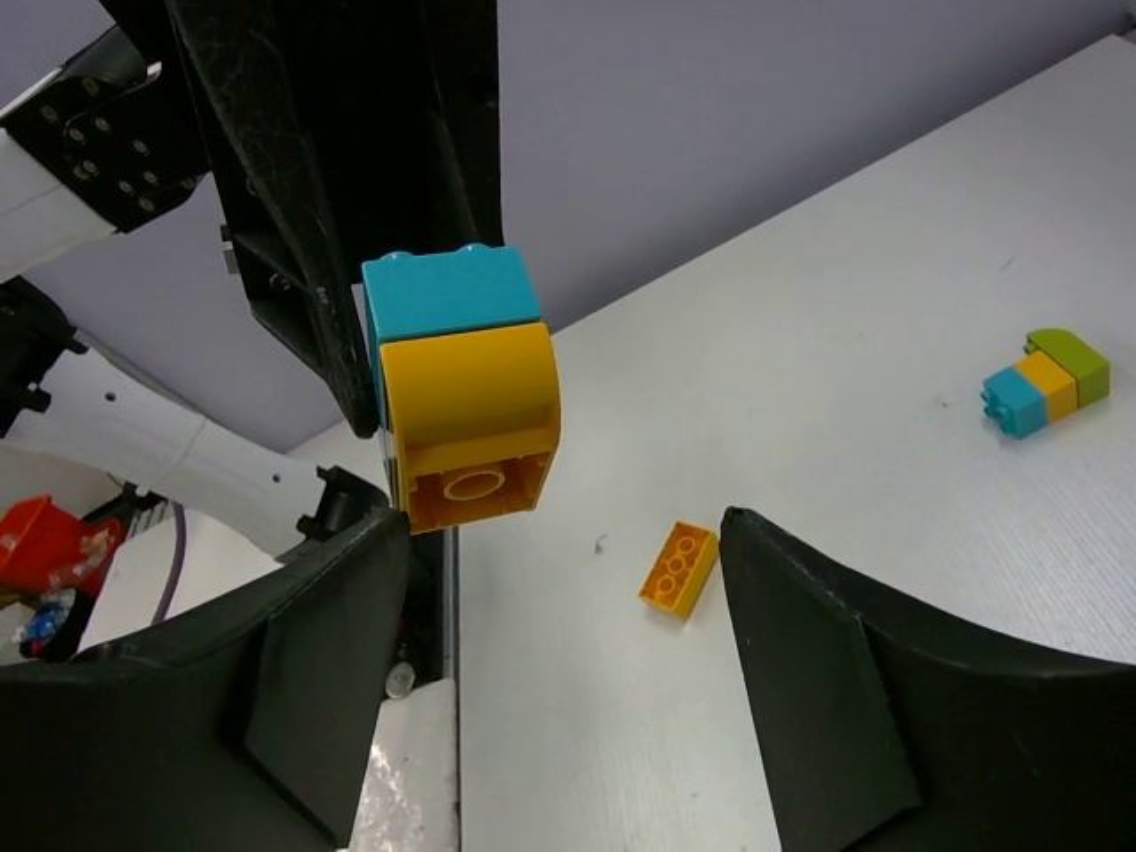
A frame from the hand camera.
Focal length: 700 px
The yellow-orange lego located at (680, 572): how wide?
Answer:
36 millimeters
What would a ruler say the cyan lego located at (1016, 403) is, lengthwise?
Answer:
42 millimeters
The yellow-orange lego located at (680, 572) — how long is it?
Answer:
65 millimeters
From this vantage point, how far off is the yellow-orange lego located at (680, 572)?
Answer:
487 millimeters
